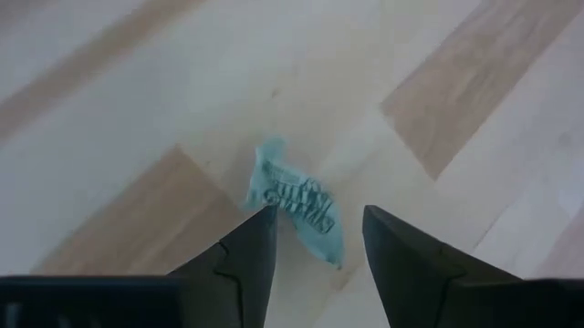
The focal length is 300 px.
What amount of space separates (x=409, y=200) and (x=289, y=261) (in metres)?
0.063

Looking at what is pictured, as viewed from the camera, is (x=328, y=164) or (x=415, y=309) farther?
(x=328, y=164)

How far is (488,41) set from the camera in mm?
153

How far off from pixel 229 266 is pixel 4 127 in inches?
3.47

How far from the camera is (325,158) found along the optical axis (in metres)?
0.125

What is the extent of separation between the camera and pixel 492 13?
0.153 meters

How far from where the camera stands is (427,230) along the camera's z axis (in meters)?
0.142

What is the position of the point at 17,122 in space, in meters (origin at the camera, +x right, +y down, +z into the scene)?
(-0.087, -0.014, 0.092)

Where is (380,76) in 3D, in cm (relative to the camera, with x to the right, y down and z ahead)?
(3.9, -4.0, 13.3)

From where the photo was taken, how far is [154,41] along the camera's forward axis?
10.4cm

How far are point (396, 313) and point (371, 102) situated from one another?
8.6 centimetres

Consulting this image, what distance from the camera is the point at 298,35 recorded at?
121mm

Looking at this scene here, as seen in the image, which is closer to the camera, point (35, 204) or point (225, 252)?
point (225, 252)

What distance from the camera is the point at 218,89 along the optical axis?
4.37 inches

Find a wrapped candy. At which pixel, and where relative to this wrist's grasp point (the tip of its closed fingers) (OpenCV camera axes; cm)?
(294, 202), offset (-1.0, -0.5, 0.2)

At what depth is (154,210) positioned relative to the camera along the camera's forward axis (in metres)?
0.105

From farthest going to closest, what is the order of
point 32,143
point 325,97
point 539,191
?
point 539,191 > point 325,97 > point 32,143

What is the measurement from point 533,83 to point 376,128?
0.105 m
